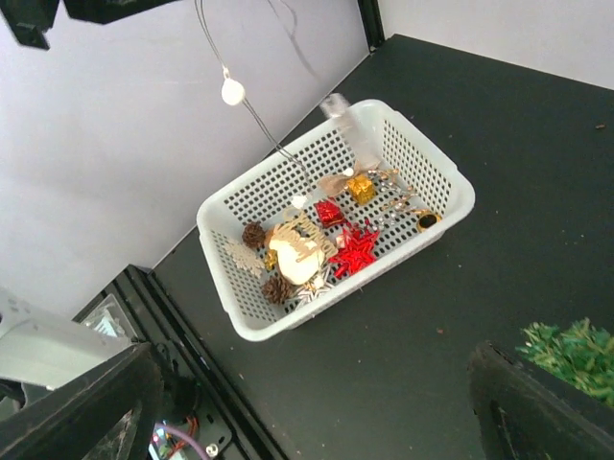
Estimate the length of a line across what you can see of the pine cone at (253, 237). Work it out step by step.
Actual size ≈ 4.5 cm
Endpoints: (253, 222), (253, 248)
Apparent size = 248 - 222 = 26 px
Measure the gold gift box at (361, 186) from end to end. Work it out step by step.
Actual size ≈ 4.3 cm
Endpoints: (356, 176), (368, 200)
Apparent size = sqrt((368 - 356)^2 + (200 - 176)^2) = 27 px
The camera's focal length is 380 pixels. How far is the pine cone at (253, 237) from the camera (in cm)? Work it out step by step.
Distance = focal length * actual size / apparent size = 380 * 4.5 / 26 = 65.8 cm
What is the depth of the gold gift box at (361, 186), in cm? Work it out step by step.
Distance = focal length * actual size / apparent size = 380 * 4.3 / 27 = 60.5 cm
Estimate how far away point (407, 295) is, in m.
0.529
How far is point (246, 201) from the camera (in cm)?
63.1
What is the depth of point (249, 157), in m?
0.814
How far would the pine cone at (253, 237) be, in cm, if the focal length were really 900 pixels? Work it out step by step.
Distance = focal length * actual size / apparent size = 900 * 4.5 / 26 = 155.8 cm
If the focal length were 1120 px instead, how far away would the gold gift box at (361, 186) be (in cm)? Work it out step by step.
Distance = focal length * actual size / apparent size = 1120 * 4.3 / 27 = 178.4 cm
